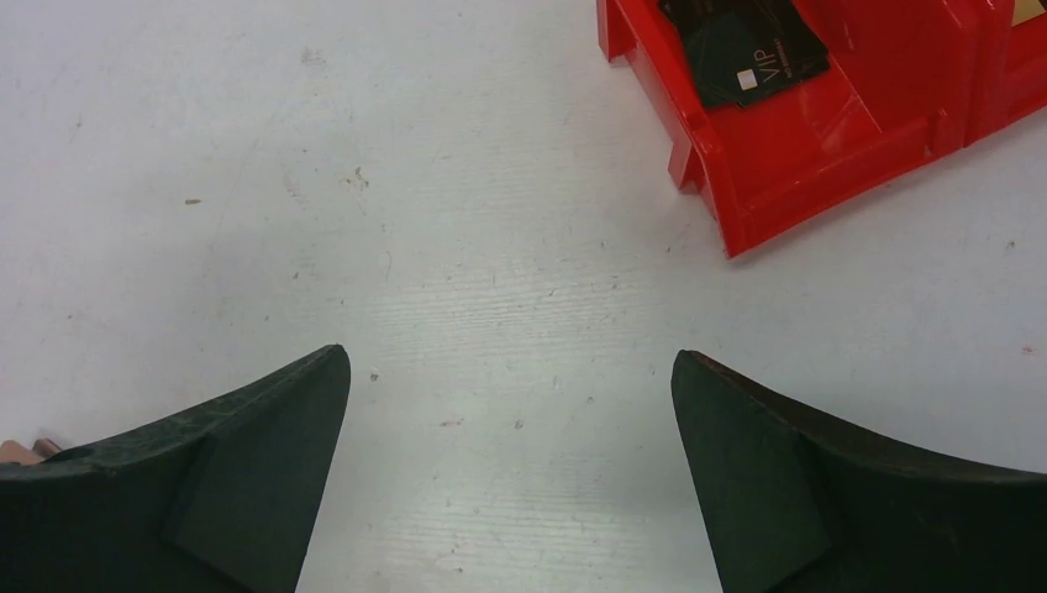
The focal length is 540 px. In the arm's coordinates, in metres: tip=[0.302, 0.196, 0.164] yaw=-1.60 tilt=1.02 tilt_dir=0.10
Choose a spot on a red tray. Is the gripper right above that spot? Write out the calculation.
Red tray: at (775, 159)
Spot straight below the gripper: (570, 364)
Error right in the picture ≈ 0.116 m
Error up in the picture ≈ 0.110 m
Picture right, in the arm's axes = (cos(yaw), sin(yaw)) = (cos(-1.60), sin(-1.60)) = (-0.029, -1.000)
Picture up, in the arm's axes = (-sin(yaw), cos(yaw)) = (1.000, -0.029)
Move = error right * picture right + error up * picture up = 0.116 * (-0.029, -1.000) + 0.110 * (1.000, -0.029) = (0.107, -0.119) m
Goal = tip + move = (0.302, 0.196) + (0.107, -0.119) = (0.409, 0.077) m
Distance to move = sqrt(0.107^2 + (-0.119)^2) = 0.160 m
Lined up (within 0.02 m)? 0.160 >= 0.02, so no
